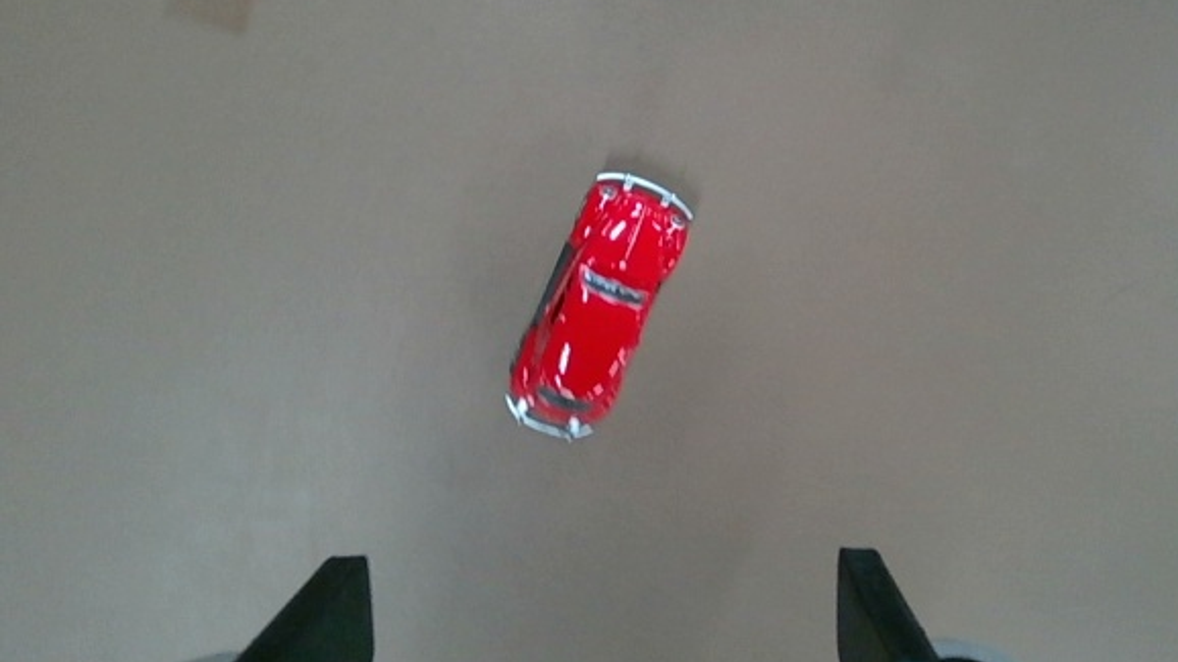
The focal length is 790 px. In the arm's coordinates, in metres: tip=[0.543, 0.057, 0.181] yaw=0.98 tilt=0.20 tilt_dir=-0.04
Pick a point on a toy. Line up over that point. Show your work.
Toy: pixel (600, 306)
Where the gripper would land: (588, 321)
Error right in the image ≈ 0.005 m
Error up in the image ≈ 0.007 m
Image right, in the arm's axes = (cos(yaw), sin(yaw)) = (cos(0.98), sin(0.98)) = (0.557, 0.830)
Image up, in the arm's axes = (-sin(yaw), cos(yaw)) = (-0.830, 0.557)
Move = error right · image right + error up · image up = 0.005 · (0.557, 0.830) + 0.007 · (-0.830, 0.557) = (-0.003, 0.008) m
Target = tip + move = (0.543, 0.057) + (-0.003, 0.008) = (0.540, 0.065) m
Length of the move = √((-0.003)² + 0.008²) = 0.009 m
Lined up before the move (within 0.02 m)? 0.009 < 0.02, so yes
